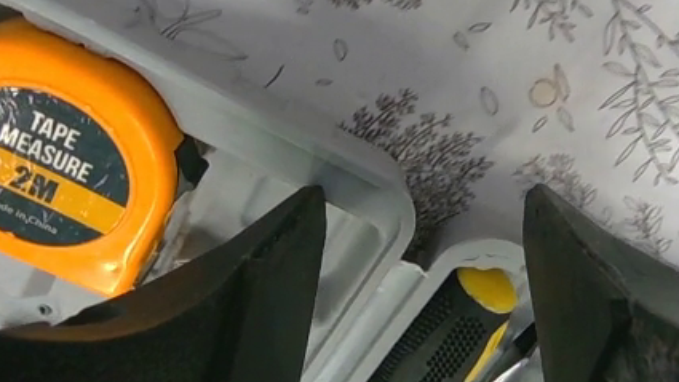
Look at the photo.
Is the gripper currently to the right of the tape measure located at (45, 144), so that it must move left? Answer: Yes.
